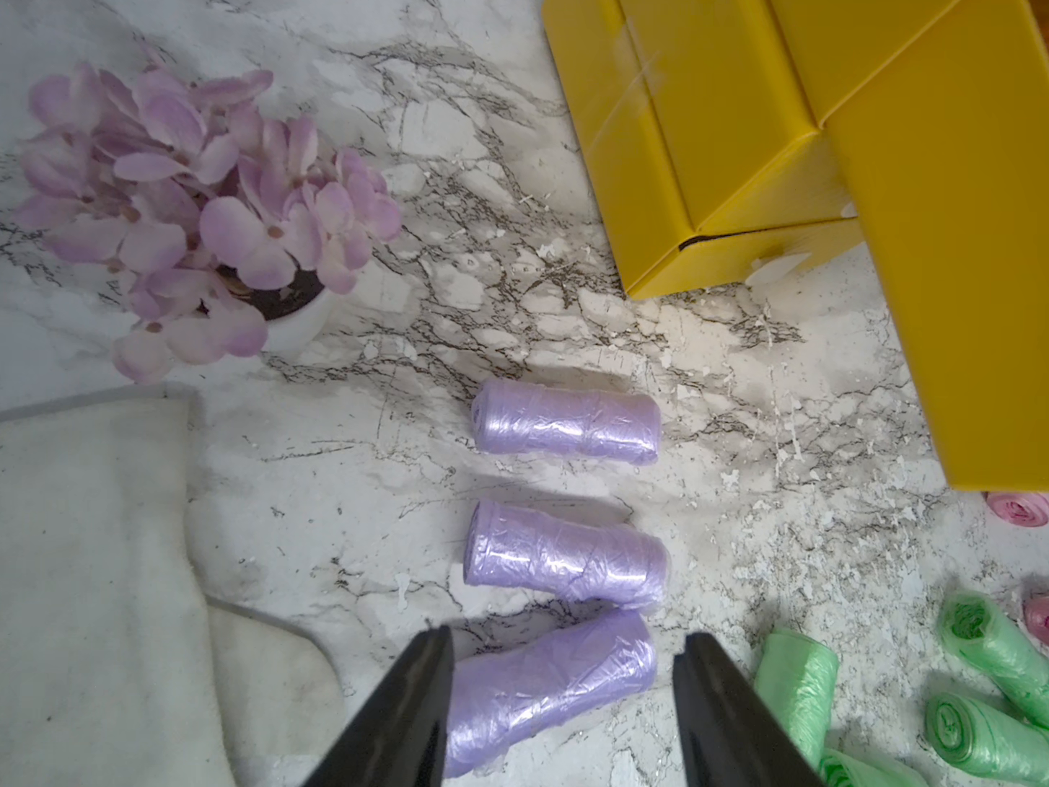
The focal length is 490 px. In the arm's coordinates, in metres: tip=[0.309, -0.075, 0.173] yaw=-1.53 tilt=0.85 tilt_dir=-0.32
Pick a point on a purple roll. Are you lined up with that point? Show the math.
Purple roll: at (550, 683)
Where the gripper would land if it went straight down: (440, 586)
Gap right in the picture ≈ 0.047 m
Gap up in the picture ≈ -0.037 m
Picture right, in the arm's axes = (cos(yaw), sin(yaw)) = (cos(-1.53), sin(-1.53)) = (0.041, -0.999)
Picture up, in the arm's axes = (-sin(yaw), cos(yaw)) = (0.999, 0.041)
Move = gap right × picture right + gap up × picture up = 0.047 × (0.041, -0.999) + (-0.037) × (0.999, 0.041) = (-0.035, -0.048) m
Goal = tip + move = (0.309, -0.075) + (-0.035, -0.048) = (0.274, -0.123) m
Length of the move = √((-0.035)² + (-0.048)²) = 0.059 m
Lined up (within 0.02 m)? 0.059 ≥ 0.02, so no
